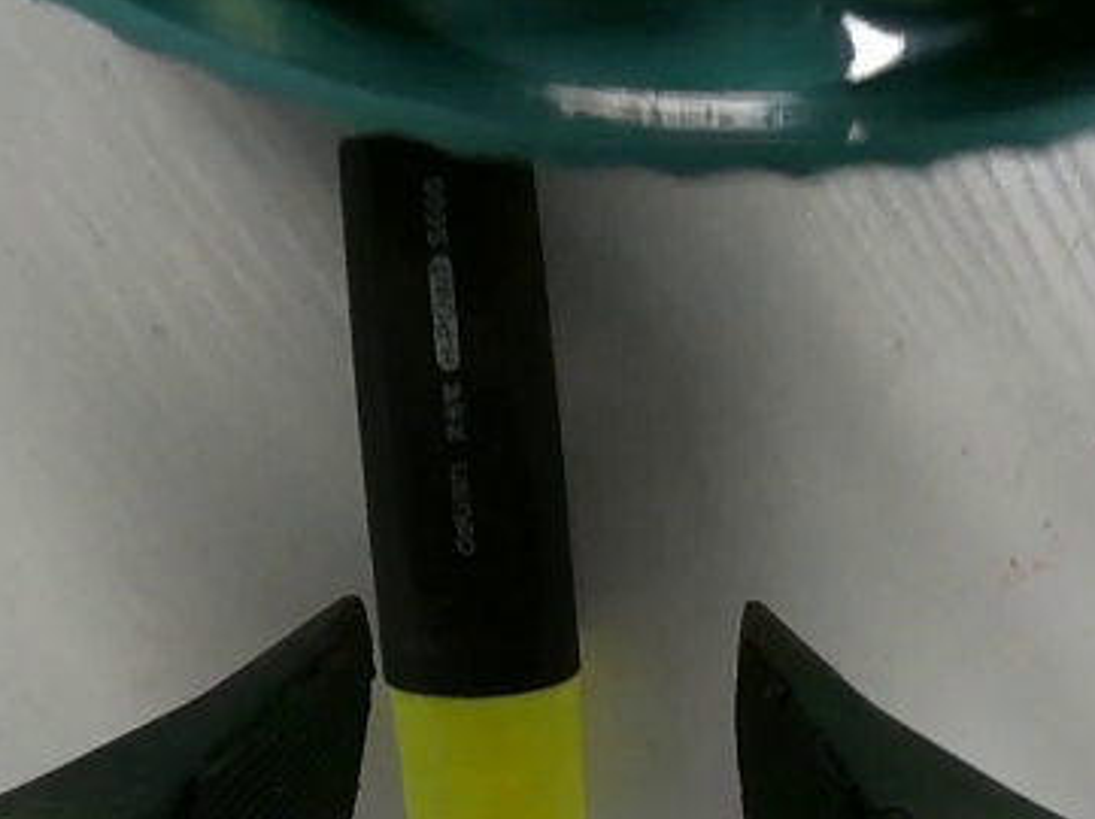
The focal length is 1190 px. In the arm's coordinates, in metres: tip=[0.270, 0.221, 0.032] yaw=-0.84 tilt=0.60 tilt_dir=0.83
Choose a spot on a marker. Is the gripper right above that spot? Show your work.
Marker: pixel (447, 250)
Where the gripper would land: (558, 595)
Error right in the image ~ -0.013 m
Error up in the image ~ 0.045 m
Image right, in the arm's axes = (cos(yaw), sin(yaw)) = (cos(-0.84), sin(-0.84)) = (0.667, -0.745)
Image up, in the arm's axes = (-sin(yaw), cos(yaw)) = (0.745, 0.667)
Move = error right * image right + error up * image up = -0.013 * (0.667, -0.745) + 0.045 * (0.745, 0.667) = (0.025, 0.040) m
Target = tip + move = (0.270, 0.221) + (0.025, 0.040) = (0.295, 0.261) m
Distance to move = sqrt(0.025**2 + 0.040**2) = 0.047 m
Lined up (within 0.02 m)? 0.047 >= 0.02, so no
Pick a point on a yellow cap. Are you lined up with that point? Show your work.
Yellow cap: pixel (492, 765)
Where the gripper would land: (558, 595)
Error right in the image ~ -0.009 m
Error up in the image ~ -0.025 m
Image right, in the arm's axes = (cos(yaw), sin(yaw)) = (cos(-0.84), sin(-0.84)) = (0.667, -0.745)
Image up, in the arm's axes = (-sin(yaw), cos(yaw)) = (0.745, 0.667)
Move = error right * image right + error up * image up = -0.009 * (0.667, -0.745) + (-0.025) * (0.745, 0.667) = (-0.025, -0.010) m
Target = tip + move = (0.270, 0.221) + (-0.025, -0.010) = (0.245, 0.211) m
Distance to move = sqrt((-0.025)**2 + (-0.010)**2) = 0.027 m
Lined up (within 0.02 m)? 0.027 >= 0.02, so no
